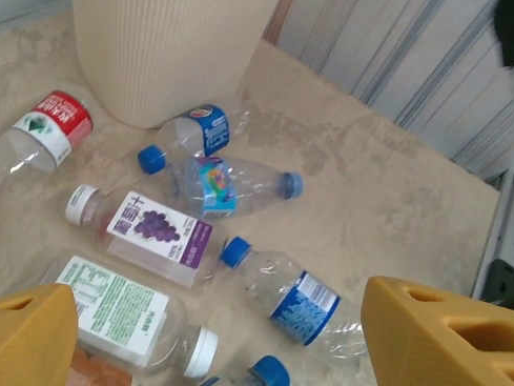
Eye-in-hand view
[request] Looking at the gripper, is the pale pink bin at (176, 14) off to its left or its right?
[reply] left
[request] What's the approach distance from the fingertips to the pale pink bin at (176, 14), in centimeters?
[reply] 35.6
